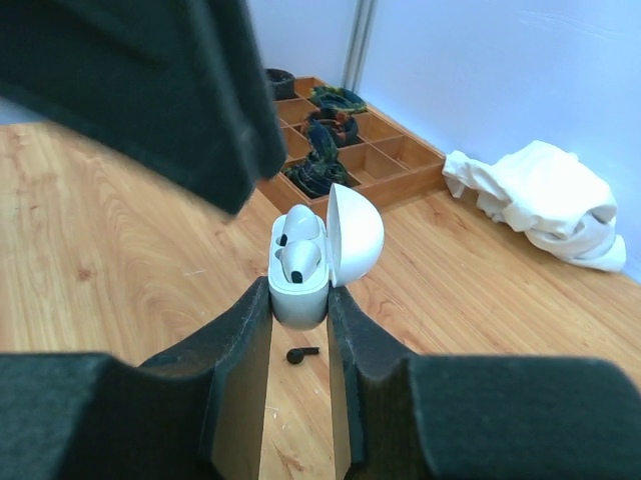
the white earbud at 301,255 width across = 12 mm
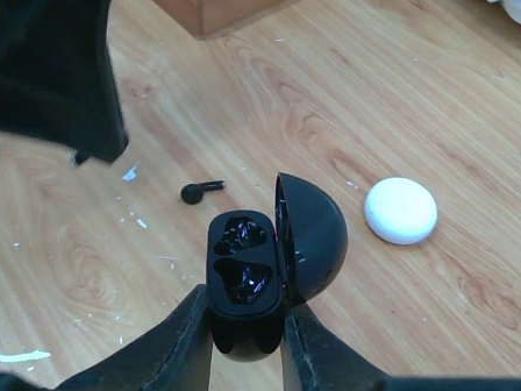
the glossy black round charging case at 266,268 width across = 46 mm
